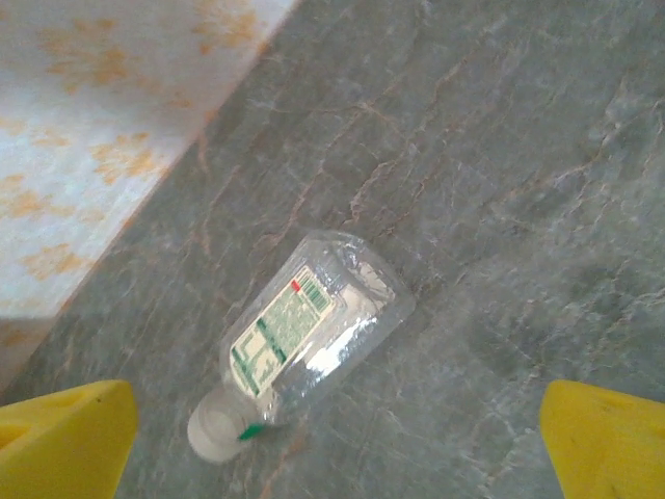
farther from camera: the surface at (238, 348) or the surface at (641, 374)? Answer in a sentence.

That's the surface at (238, 348).

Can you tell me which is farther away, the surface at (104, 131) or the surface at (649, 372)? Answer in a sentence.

That would be the surface at (104, 131).

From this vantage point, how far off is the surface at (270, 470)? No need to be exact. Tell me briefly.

Roughly 272 millimetres from the viewpoint.

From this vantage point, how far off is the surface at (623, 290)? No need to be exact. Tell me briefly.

Maybe 178 millimetres.

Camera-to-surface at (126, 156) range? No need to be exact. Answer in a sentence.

I'd estimate 335 millimetres.

